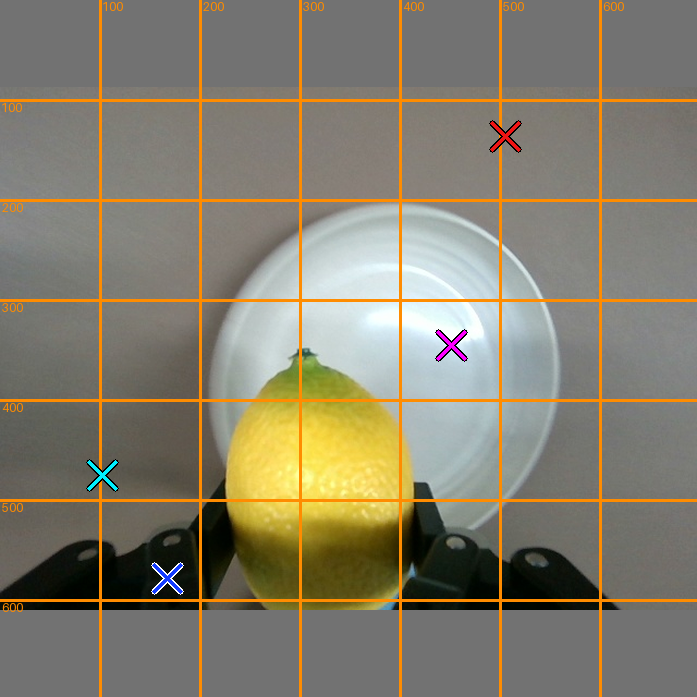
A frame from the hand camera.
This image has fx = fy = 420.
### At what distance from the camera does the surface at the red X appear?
Approx. 25.1 cm.

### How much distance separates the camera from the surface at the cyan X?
Approx. 22.4 cm.

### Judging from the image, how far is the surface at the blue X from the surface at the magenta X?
Approx. 19.6 cm.

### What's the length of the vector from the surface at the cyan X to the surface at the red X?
Approx. 29.9 cm.

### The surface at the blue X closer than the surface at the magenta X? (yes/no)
Yes.

